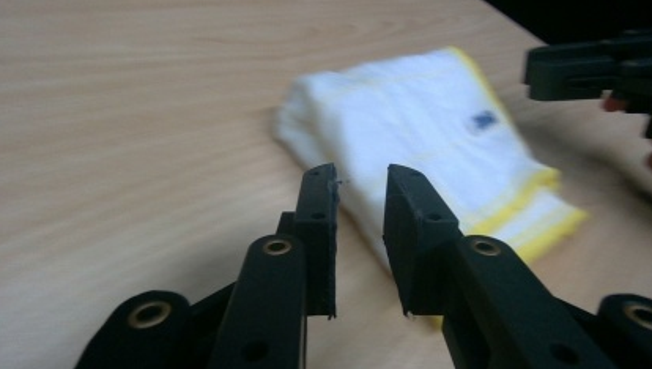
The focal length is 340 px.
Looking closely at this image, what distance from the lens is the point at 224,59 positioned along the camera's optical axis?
217 millimetres

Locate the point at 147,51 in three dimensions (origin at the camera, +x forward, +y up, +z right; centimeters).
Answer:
(20.1, 7.9, -10.5)

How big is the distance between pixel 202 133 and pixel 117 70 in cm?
6.3

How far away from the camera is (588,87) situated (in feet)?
0.680

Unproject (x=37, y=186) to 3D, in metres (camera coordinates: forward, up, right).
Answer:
(0.134, -0.001, -0.113)

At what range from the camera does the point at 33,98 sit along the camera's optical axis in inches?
6.24

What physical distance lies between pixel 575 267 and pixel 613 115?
0.245 metres

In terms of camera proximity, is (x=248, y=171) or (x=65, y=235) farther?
(x=248, y=171)

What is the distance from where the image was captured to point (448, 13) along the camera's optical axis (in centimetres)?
38.9

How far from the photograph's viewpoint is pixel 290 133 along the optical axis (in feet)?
0.588

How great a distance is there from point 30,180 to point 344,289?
0.132 m

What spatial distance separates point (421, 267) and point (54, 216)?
5.28 inches

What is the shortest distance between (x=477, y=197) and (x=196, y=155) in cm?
13.8

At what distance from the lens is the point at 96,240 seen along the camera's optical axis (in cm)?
12.8

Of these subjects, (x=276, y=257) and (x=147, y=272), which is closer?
(x=276, y=257)

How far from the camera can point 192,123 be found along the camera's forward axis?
17.6cm

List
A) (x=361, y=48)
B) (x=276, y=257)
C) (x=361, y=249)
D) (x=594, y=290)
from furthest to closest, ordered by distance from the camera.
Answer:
(x=361, y=48) → (x=594, y=290) → (x=361, y=249) → (x=276, y=257)

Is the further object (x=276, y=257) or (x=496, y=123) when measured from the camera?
(x=496, y=123)

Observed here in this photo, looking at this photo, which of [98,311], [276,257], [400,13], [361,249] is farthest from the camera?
[400,13]

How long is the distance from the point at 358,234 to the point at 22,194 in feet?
0.448

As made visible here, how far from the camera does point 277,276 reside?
64mm

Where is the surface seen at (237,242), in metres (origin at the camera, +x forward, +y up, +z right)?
(0.143, -0.024, -0.037)

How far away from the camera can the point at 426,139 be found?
0.175 meters
